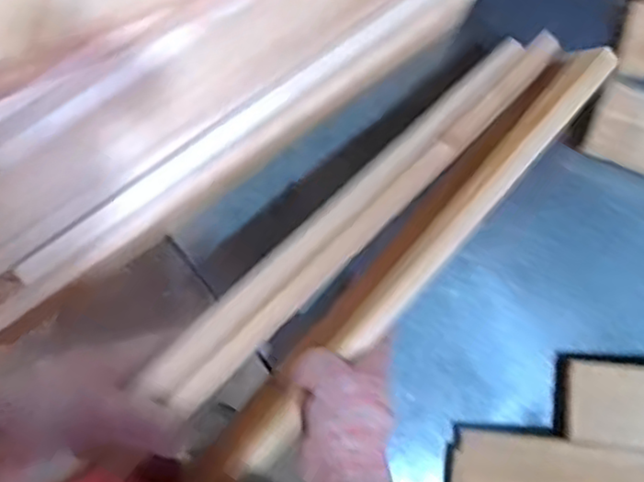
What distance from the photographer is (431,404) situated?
2.064 feet

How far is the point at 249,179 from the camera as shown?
644mm

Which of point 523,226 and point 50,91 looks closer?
point 50,91

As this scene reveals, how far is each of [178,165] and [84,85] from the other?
0.11 metres

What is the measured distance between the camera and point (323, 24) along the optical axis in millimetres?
605

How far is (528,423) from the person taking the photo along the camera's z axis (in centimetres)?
63.0

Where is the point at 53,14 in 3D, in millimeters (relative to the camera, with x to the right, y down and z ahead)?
(-237, -200, 582)

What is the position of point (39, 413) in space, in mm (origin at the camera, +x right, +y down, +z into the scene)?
(-184, 113, 438)

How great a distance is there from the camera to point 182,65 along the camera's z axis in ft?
1.95

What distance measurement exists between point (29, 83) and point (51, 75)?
20 mm

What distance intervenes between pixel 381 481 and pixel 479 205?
9.26 inches

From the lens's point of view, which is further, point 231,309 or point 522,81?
point 522,81

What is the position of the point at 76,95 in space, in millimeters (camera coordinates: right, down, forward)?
(-216, -128, 585)

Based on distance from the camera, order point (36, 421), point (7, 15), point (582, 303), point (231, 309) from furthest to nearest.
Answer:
point (582, 303) > point (7, 15) > point (231, 309) > point (36, 421)

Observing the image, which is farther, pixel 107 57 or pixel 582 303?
pixel 582 303

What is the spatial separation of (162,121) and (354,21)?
0.20 m

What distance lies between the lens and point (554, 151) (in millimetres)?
676

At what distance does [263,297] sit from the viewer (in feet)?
1.69

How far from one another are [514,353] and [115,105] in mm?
436

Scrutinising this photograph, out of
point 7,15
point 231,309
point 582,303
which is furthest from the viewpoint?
point 582,303

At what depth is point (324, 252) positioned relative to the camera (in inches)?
21.30

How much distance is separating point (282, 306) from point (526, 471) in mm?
266

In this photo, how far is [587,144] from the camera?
2.143 feet
